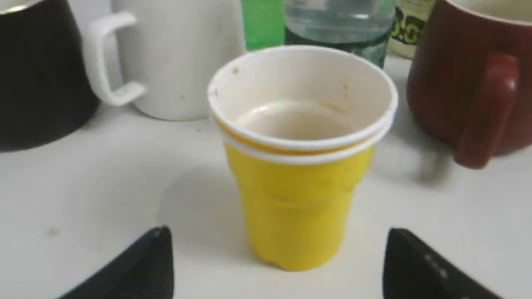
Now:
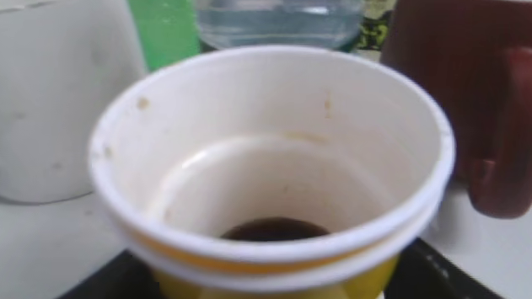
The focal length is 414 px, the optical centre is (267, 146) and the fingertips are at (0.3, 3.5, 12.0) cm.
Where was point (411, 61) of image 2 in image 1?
[433, 56]
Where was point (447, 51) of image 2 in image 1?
[454, 52]
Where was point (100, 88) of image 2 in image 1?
[217, 51]
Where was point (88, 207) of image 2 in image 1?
[198, 127]
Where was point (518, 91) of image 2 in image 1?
[488, 82]
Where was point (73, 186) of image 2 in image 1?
[190, 112]
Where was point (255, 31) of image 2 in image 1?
[321, 23]
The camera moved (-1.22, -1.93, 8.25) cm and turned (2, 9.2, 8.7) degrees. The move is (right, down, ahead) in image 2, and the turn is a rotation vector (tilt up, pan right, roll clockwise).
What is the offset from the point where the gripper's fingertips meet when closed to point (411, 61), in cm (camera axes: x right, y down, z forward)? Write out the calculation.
In image 1: (433, 56)
Lens distortion: small
Without the rotation = (433, 56) rotated by (-2, -9.2, -8.7) degrees = (346, 57)
Parallax in x = 346 - 411 = -65 px
Pixels from centre = 346 - 267 = 79 px
Depth = (focal length * move right - pixels from centre * move ahead) / parallax = (414 * (-1.22) - 79 * 8.25) / (-65) = (-505.08 - 651.75) / (-65) = -1156.83 / (-65) = 17.8 cm
Right of the camera = (x - centre x) * depth / focal length = (411 - 267) * 17.8 / 414 = 6.2 cm
Down from the camera = (y - centre y) * depth / focal length = (61 - 146) * 17.8 / 414 = -3.7 cm
From the fingertips = (right, down, depth) - fingertips = (6.2, -3.7, 17.8) - (0.3, 3.5, 12.0) = (5.9, -7.2, 5.8) cm
If I closed now, would that point be between the fingertips? no
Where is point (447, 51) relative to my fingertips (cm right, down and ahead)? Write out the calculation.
In image 1: (454, 52)
Lens distortion: small
Without the rotation = (454, 52) rotated by (-2, -9.2, -8.7) degrees = (364, 51)
Parallax in x = 364 - 447 = -83 px
Pixels from centre = 364 - 267 = 97 px
Depth = (focal length * move right - pixels from centre * move ahead) / parallax = (414 * (-1.22) - 97 * 8.25) / (-83) = (-505.08 - 800.25) / (-83) = -1305.33 / (-83) = 15.7 cm
Right of the camera = (x - centre x) * depth / focal length = (447 - 267) * 15.7 / 414 = 6.8 cm
Down from the camera = (y - centre y) * depth / focal length = (51 - 146) * 15.7 / 414 = -3.6 cm
From the fingertips = (right, down, depth) - fingertips = (6.8, -3.6, 15.7) - (0.3, 3.5, 12.0) = (6.5, -7.1, 3.7) cm
If I closed now, would that point be between the fingertips? no
